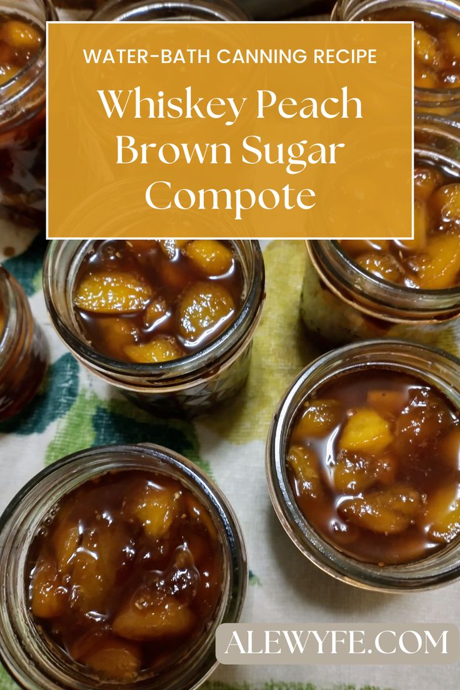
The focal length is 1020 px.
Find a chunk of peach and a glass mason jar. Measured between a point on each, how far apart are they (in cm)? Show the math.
Chunk of peach: at (384, 509), depth ≈ 32.3 cm
Glass mason jar: at (174, 375), depth ≈ 31.8 cm
Gap across the image ≈ 7.9 cm
Depth gap = 32.3 - 31.8 = 0.5 cm
Total distance = sqrt(gap across the image^2 + depth gap^2) = sqrt(7.9^2 + 0.5^2) = 7.9 cm
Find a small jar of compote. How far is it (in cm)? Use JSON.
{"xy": [159, 316], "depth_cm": 34.4}
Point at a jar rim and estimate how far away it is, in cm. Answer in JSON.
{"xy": [170, 366], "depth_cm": 31.2}
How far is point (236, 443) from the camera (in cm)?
37.1
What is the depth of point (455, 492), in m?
0.326
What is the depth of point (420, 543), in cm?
32.2
